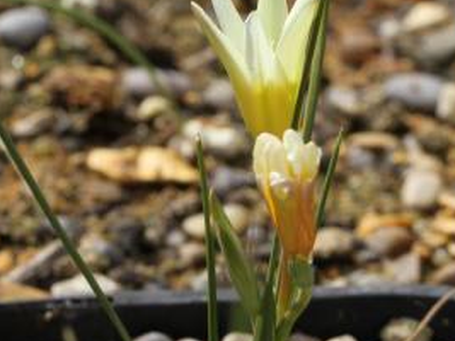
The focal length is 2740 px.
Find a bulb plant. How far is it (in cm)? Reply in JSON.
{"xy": [278, 188], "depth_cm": 44.6}
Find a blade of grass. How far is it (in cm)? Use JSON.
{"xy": [45, 208], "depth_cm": 47.1}
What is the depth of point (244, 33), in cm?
46.1
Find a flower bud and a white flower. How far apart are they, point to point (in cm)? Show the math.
Flower bud: pixel (288, 188), depth ≈ 44.6 cm
White flower: pixel (263, 46), depth ≈ 45.7 cm
Difference in the image plane ≈ 2.4 cm
Depth difference = 45.7 − 44.6 = 1.1 cm
Straight-line distance = √(difference in the image plane² + depth difference²) = √(2.4² + 1.1²) = 2.6 cm
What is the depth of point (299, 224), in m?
0.452
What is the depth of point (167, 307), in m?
0.580
